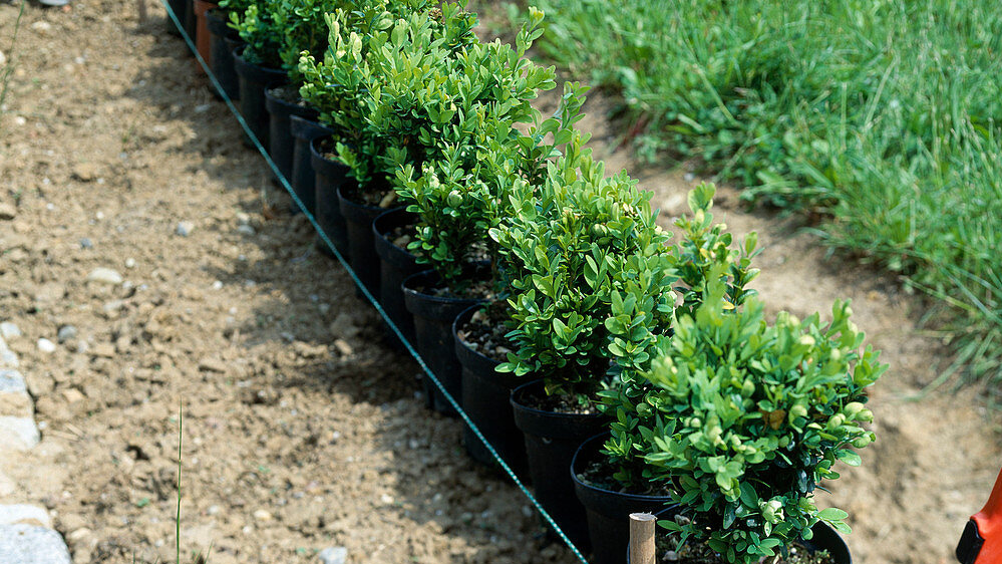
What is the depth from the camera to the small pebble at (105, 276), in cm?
377.3
